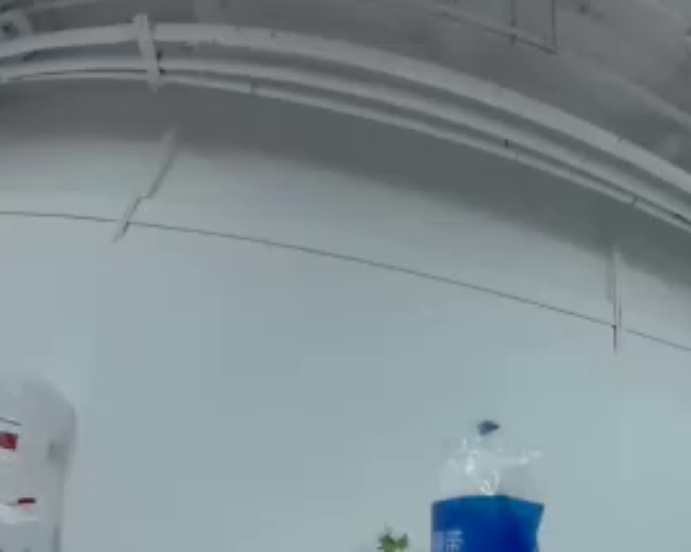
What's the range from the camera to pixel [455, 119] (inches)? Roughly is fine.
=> 67 in
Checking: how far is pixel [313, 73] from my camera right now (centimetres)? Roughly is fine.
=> 174 cm
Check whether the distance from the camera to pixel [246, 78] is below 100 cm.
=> no
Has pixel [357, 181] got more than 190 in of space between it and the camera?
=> no
